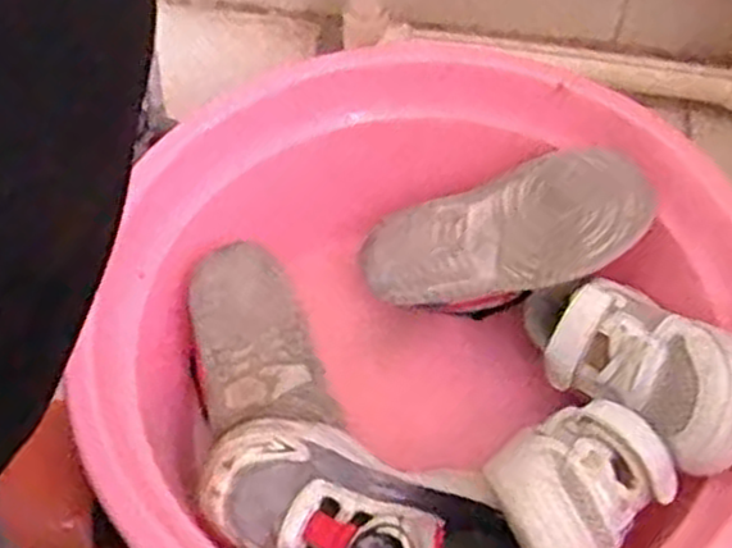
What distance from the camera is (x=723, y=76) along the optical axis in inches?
27.68

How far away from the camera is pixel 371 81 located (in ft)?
1.96

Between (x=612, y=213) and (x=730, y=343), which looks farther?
(x=612, y=213)

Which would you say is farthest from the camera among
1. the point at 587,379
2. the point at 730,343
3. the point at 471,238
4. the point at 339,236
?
the point at 339,236

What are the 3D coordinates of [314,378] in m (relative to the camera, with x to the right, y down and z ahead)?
(-0.029, 0.059, 0.546)

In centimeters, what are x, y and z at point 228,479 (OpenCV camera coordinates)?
(-6.8, 10.2, 48.3)

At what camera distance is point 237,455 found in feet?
1.61

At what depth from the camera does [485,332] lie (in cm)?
64.1

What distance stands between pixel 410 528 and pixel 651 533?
0.12 metres

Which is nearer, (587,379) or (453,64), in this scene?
(587,379)

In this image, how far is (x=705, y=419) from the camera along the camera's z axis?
1.542 ft

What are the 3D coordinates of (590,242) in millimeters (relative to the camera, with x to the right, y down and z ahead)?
(129, -18, 554)

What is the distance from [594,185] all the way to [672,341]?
109 millimetres

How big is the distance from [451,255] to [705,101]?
266 mm

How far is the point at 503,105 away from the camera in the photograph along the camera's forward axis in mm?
592

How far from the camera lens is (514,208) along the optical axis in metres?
0.57

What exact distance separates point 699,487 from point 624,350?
0.08 m

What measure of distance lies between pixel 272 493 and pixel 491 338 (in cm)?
21.5

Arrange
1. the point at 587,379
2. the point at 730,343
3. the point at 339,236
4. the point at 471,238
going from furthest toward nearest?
the point at 339,236, the point at 471,238, the point at 587,379, the point at 730,343

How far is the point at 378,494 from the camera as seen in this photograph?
488mm

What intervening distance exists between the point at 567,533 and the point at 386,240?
0.26 metres

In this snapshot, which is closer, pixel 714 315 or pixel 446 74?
pixel 714 315

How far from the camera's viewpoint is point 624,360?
0.51 meters
